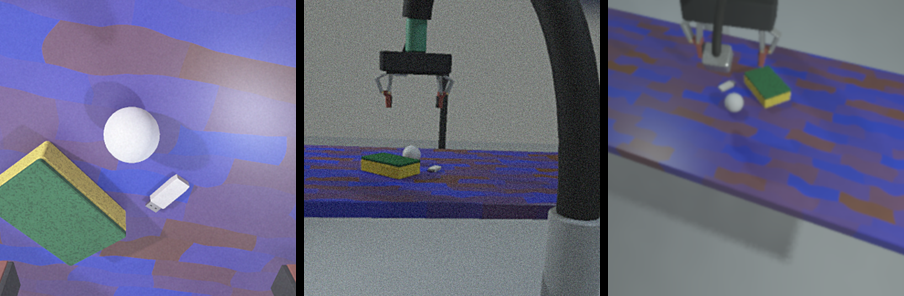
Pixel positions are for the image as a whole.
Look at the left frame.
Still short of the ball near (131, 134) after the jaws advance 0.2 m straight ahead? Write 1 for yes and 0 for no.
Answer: 0
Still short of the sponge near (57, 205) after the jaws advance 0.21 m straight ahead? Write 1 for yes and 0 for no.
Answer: 0
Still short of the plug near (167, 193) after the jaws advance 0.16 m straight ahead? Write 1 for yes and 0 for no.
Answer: 0
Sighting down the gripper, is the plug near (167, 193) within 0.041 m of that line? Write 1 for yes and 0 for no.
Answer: 0
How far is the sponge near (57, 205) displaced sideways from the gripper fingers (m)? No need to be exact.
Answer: left 0.07
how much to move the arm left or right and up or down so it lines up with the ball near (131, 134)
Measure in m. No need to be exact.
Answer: left 0.00, up 0.01
